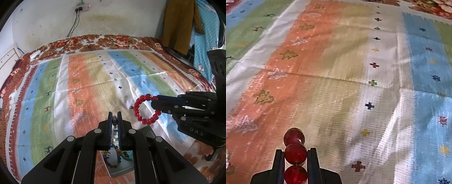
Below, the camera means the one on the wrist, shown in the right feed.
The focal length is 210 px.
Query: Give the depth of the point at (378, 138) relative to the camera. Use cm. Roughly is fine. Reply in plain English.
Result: From the lens, the point at (378, 138) is about 31 centimetres away.
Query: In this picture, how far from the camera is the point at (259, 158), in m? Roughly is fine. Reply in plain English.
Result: The camera sees the point at (259, 158) at a depth of 0.27 metres.
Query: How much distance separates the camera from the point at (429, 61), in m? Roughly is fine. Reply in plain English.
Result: Relative to the camera, the point at (429, 61) sits at a depth of 0.46 metres.
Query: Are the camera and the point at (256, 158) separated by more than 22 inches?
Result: no
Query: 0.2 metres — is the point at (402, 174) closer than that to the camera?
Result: no
